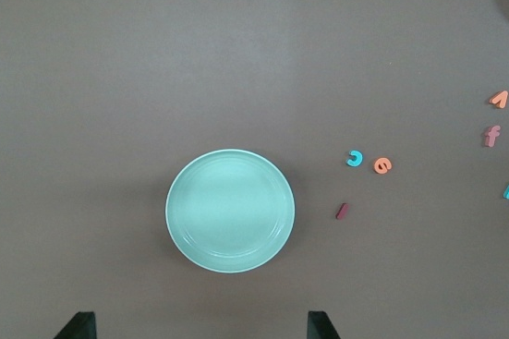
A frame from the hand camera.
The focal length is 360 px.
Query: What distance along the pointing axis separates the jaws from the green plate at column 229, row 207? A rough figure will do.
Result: 40 centimetres.
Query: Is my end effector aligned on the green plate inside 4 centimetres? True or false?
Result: True.
